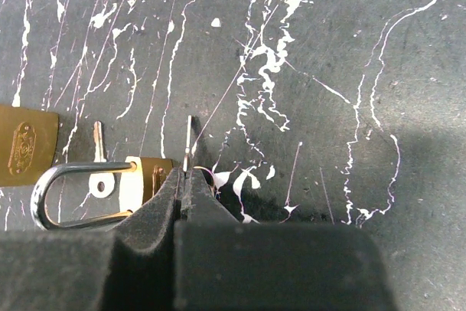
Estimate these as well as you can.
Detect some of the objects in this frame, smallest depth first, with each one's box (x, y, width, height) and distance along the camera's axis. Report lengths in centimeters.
brass padlock: [30, 156, 143, 74]; 14.3 cm
silver key: [89, 121, 27, 77]; 18.8 cm

